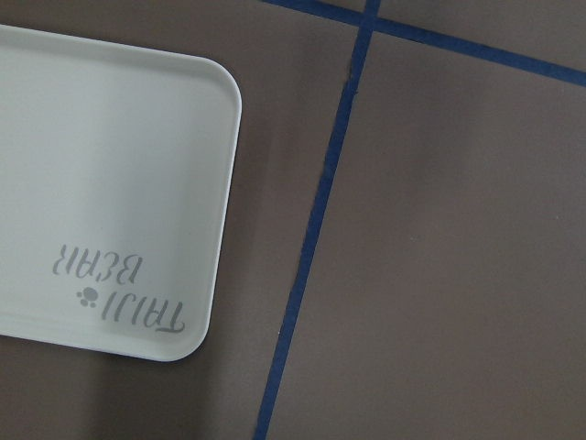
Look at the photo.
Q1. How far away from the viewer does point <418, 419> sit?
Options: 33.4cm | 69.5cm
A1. 33.4cm

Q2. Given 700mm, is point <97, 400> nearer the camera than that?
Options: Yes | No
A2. Yes

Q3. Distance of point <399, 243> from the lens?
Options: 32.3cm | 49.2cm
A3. 32.3cm

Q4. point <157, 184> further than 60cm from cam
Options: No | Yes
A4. No

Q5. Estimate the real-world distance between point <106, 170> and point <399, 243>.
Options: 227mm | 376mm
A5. 227mm

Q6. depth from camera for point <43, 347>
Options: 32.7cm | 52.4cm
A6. 32.7cm

